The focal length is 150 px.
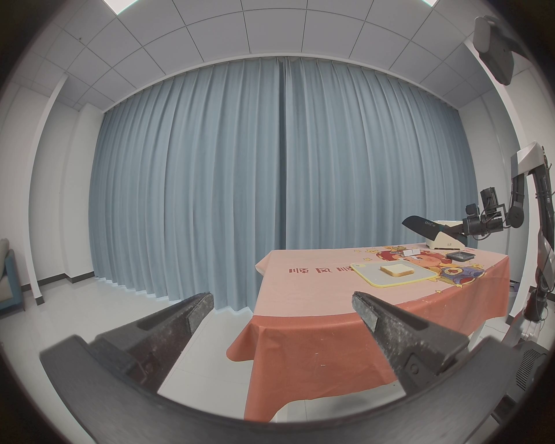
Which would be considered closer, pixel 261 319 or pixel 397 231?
pixel 261 319

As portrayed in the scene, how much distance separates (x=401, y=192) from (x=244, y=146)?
63.05 inches

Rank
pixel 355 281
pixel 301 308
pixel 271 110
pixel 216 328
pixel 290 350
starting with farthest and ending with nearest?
1. pixel 271 110
2. pixel 216 328
3. pixel 355 281
4. pixel 301 308
5. pixel 290 350

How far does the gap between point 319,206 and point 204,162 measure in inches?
44.03

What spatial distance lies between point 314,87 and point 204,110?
1163mm

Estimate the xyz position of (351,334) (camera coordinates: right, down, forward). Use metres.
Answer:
(0.126, 0.195, 0.203)

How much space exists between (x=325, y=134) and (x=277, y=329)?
148.0 centimetres

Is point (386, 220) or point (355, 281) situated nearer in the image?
point (355, 281)

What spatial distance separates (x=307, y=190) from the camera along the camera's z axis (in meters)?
1.247

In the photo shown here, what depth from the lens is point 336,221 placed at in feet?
4.175

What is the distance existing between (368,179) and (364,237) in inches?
21.33

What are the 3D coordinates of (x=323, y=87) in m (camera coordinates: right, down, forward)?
(0.481, -1.404, 1.209)

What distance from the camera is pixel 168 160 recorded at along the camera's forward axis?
4.041 feet

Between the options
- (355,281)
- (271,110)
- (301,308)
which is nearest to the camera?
(301,308)

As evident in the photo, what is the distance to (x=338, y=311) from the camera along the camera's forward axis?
24.8 centimetres

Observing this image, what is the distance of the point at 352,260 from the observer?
0.555m

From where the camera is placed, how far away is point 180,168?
48.99 inches

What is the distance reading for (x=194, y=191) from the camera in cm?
126.5

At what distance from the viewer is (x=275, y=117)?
1201 mm

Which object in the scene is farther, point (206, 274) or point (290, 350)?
point (206, 274)

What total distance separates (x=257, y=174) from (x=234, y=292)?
1077 millimetres

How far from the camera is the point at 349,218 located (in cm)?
126.9

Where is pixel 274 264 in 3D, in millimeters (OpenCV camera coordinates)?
(-11, 167, 563)
